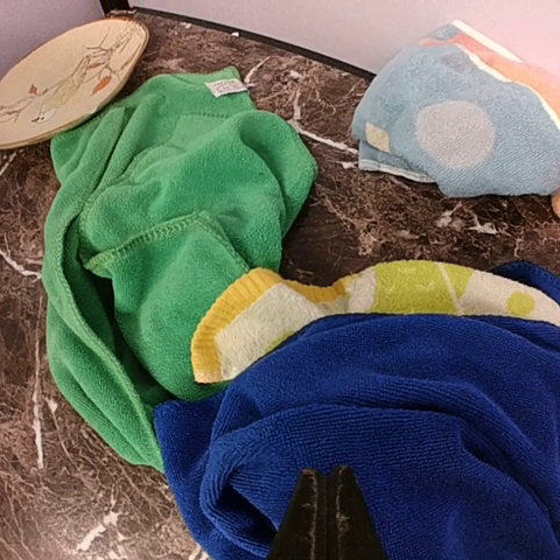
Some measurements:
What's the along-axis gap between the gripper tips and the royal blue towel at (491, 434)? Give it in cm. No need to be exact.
3 cm.

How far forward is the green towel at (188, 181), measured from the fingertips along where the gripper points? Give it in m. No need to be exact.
0.17 m.

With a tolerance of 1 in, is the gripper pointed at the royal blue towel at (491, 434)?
No.

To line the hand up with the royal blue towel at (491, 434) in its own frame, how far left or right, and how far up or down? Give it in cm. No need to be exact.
6 cm to the right, 2 cm down.

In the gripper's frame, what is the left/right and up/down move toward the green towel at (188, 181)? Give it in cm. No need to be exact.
8 cm to the left, 4 cm up.

